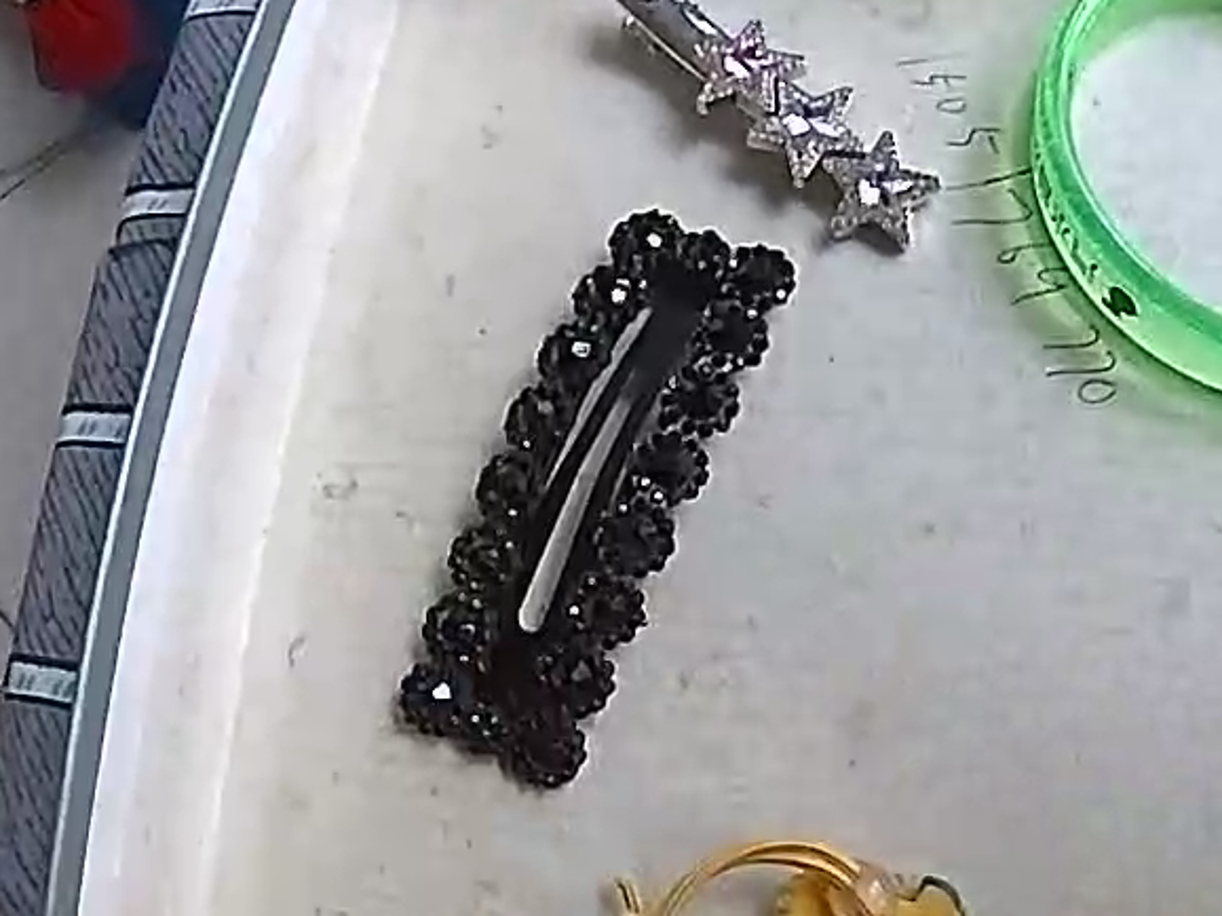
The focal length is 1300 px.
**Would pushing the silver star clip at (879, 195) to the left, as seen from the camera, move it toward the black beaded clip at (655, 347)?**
yes

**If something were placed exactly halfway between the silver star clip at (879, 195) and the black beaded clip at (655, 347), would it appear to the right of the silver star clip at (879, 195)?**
no

